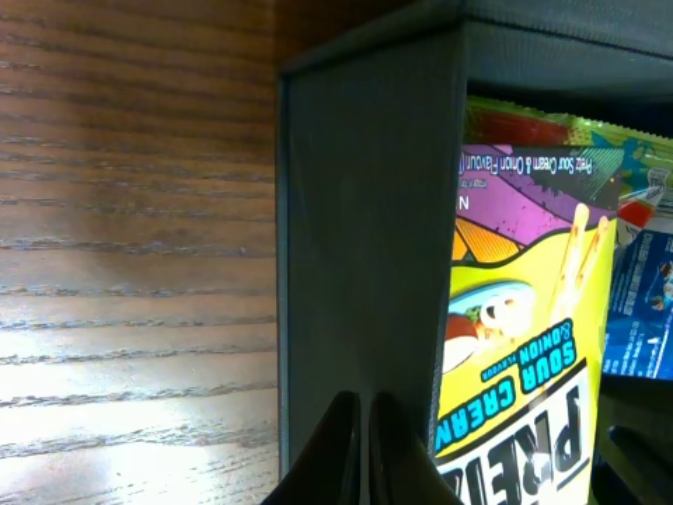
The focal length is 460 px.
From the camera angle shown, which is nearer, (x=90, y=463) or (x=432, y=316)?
(x=432, y=316)

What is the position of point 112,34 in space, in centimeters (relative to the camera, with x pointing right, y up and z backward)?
(-5.6, 5.5, -11.7)

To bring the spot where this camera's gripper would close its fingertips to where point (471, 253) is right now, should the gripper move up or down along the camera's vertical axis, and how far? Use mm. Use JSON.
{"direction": "up", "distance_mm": 34}

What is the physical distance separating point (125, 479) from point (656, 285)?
20.6cm

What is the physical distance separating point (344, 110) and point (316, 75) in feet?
0.06

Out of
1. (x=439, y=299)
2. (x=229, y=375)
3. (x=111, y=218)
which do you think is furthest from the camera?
(x=229, y=375)

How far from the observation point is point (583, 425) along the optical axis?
5.13 inches

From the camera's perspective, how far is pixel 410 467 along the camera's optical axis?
0.203ft

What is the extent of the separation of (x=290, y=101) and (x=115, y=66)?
0.05 m

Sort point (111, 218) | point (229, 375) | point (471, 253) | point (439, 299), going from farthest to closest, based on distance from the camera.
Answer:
point (229, 375) → point (111, 218) → point (471, 253) → point (439, 299)

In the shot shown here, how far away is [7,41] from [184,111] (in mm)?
40

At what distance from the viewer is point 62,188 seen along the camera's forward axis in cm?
12.1

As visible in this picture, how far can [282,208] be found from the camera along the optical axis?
14.3 cm

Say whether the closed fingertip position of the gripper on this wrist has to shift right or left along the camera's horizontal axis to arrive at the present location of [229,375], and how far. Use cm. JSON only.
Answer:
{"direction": "left", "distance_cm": 4.0}

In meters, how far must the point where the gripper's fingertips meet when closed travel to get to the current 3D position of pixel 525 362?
0.05

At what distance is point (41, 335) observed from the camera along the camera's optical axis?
0.13m

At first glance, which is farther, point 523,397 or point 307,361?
point 307,361

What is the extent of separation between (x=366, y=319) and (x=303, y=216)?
4.2cm

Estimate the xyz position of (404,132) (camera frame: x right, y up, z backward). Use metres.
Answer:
(0.014, 0.024, -0.090)

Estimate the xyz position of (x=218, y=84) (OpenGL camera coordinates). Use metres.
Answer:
(-0.033, 0.047, -0.129)

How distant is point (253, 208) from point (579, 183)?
0.308ft

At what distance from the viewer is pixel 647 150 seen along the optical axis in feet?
0.51

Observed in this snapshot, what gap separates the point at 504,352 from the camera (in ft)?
0.37

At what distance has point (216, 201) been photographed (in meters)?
0.14

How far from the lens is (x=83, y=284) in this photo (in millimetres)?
128

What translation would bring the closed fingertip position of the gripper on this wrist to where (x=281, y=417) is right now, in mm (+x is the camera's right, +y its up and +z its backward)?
(-24, -24, -67)

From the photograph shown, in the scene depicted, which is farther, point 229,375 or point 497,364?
point 229,375
